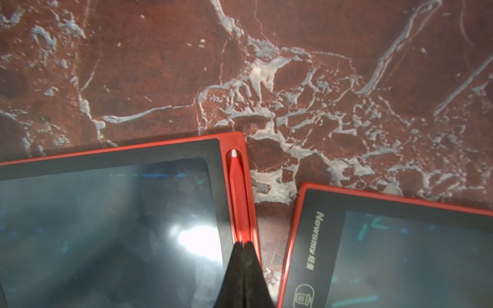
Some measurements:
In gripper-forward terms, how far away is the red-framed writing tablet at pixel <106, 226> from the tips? 0.021 meters forward.
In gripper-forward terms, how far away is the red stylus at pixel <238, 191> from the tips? 0.022 meters forward.
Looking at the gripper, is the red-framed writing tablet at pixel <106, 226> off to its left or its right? left
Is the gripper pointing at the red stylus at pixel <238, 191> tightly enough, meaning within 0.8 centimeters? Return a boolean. false
